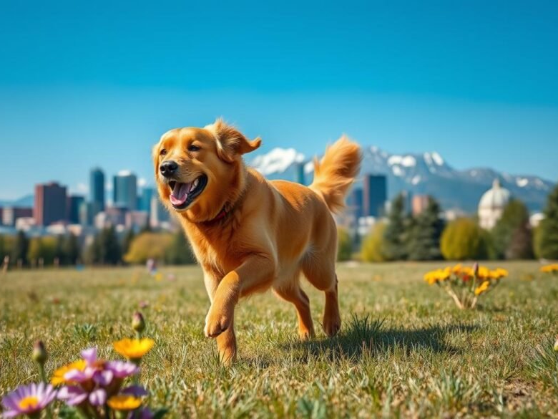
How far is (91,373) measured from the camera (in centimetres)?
204

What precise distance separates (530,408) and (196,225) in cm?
268

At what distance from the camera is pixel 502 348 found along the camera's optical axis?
388cm

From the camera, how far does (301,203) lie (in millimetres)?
5286

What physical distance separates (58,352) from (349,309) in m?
3.99

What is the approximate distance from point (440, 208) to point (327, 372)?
61.6 metres

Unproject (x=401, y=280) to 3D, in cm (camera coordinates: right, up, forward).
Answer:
(348, -202, 1563)

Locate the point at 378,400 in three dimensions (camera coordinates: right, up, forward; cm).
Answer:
(50, -97, 280)

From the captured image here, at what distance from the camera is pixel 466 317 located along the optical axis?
6101 mm

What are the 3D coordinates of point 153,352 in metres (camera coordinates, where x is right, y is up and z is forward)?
(-0.96, -1.10, 4.10)

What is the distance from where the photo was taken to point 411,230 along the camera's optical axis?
205 ft

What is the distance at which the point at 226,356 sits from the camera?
389 cm

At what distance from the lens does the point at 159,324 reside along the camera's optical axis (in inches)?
235

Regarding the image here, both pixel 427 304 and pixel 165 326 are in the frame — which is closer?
pixel 165 326

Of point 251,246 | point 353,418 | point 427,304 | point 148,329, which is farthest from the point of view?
point 427,304

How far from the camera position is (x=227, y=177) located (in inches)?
172

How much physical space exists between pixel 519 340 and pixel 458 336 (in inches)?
17.6

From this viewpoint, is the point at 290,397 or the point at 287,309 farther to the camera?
the point at 287,309

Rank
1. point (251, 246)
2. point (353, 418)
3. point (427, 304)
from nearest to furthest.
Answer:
point (353, 418), point (251, 246), point (427, 304)

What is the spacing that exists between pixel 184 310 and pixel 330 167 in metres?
2.91

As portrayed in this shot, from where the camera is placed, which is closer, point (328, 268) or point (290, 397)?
point (290, 397)

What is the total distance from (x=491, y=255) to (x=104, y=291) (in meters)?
61.7

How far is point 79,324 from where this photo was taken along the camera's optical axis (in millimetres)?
5808
